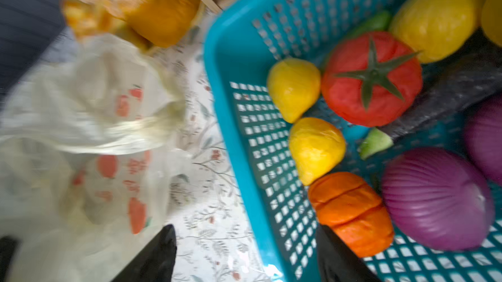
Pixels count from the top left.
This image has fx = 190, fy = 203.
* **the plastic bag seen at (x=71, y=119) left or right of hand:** left
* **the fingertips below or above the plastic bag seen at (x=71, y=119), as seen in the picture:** below
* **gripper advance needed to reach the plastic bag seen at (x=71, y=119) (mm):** 83
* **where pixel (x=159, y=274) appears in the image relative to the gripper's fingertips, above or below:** below
